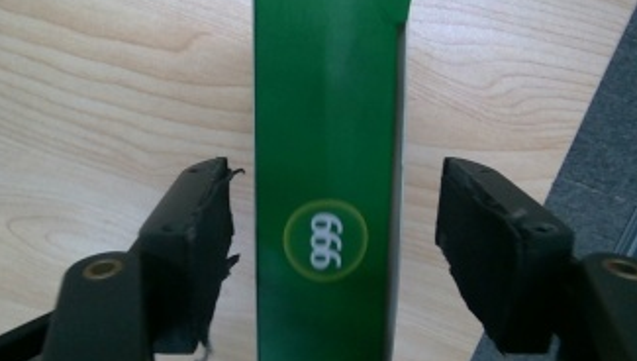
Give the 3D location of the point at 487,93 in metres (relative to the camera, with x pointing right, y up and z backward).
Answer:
(0.086, 0.045, -0.219)

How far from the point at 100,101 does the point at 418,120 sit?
0.532 feet

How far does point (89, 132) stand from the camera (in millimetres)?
213

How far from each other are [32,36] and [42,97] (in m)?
0.03

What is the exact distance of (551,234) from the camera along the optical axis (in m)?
0.07

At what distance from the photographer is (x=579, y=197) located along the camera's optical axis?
953 millimetres

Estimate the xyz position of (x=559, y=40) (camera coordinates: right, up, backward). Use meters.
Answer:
(0.120, 0.070, -0.214)

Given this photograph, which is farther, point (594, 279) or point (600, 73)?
point (600, 73)

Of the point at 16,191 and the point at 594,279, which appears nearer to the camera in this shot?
the point at 594,279

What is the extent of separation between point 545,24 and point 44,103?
0.25 meters

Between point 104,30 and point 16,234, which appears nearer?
point 104,30

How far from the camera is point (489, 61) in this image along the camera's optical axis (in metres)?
0.21

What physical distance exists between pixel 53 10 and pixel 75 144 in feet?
0.21

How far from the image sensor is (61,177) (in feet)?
0.72

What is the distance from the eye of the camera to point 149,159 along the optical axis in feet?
0.72

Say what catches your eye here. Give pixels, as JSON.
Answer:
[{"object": "green box", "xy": [330, 187]}]

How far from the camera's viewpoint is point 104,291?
0.207 feet

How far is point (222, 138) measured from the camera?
8.57 inches
